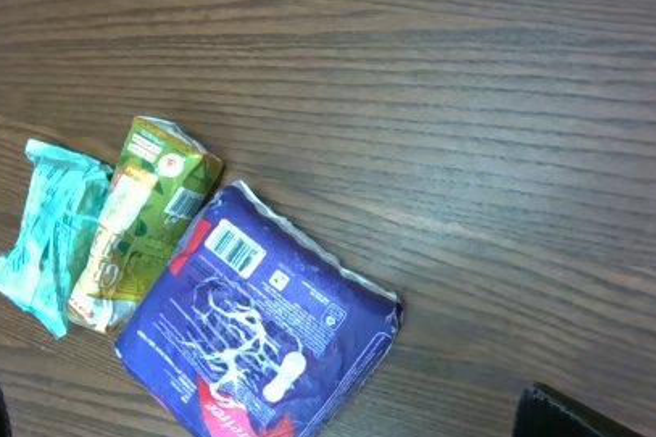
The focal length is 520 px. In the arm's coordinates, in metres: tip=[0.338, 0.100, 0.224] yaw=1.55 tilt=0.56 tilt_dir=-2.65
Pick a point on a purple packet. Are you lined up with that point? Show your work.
Purple packet: at (257, 336)
Going straight down, the gripper lands at: (365, 305)
Gap right in the image ~ -0.057 m
Gap up in the image ~ -0.018 m
Image right, in the arm's axes = (cos(yaw), sin(yaw)) = (cos(1.55), sin(1.55)) = (0.021, 1.000)
Image up, in the arm's axes = (-sin(yaw), cos(yaw)) = (-1.000, 0.021)
Move = gap right * image right + gap up * image up = -0.057 * (0.021, 1.000) + (-0.018) * (-1.000, 0.021) = (0.017, -0.057) m
New position = tip + move = (0.338, 0.100) + (0.017, -0.057) = (0.355, 0.043) m
Length of the move = sqrt(0.017**2 + (-0.057)**2) = 0.059 m
Lined up (within 0.02 m)? 0.059 >= 0.02, so no
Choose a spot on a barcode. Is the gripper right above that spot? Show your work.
Barcode: at (228, 242)
Going straight down, the gripper lands at: (365, 305)
Gap right in the image ~ -0.075 m
Gap up in the image ~ 0.031 m
Image right, in the arm's axes = (cos(yaw), sin(yaw)) = (cos(1.55), sin(1.55)) = (0.021, 1.000)
Image up, in the arm's axes = (-sin(yaw), cos(yaw)) = (-1.000, 0.021)
Move = gap right * image right + gap up * image up = -0.075 * (0.021, 1.000) + 0.031 * (-1.000, 0.021) = (-0.033, -0.074) m
New position = tip + move = (0.338, 0.100) + (-0.033, -0.074) = (0.305, 0.026) m
Length of the move = sqrt((-0.033)**2 + (-0.074)**2) = 0.081 m
Lined up (within 0.02 m)? 0.081 >= 0.02, so no
